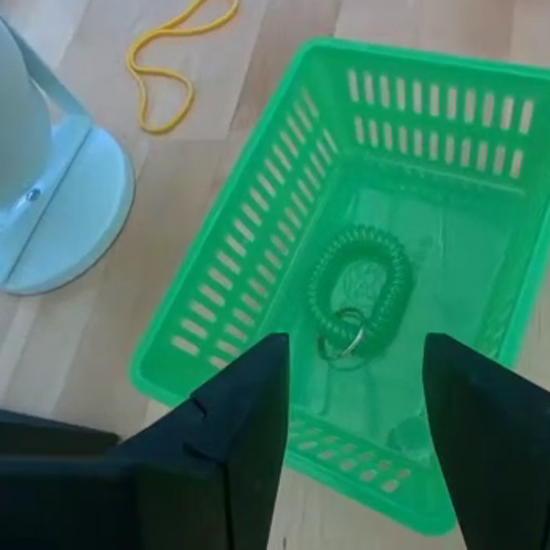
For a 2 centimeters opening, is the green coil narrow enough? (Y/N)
N
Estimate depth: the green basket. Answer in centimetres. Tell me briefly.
Looks like 22.7 centimeters.
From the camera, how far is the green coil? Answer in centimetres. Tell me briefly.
Estimated at 22.5 centimeters.
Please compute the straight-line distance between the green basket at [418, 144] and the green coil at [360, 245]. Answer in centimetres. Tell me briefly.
roughly 5.1 centimeters
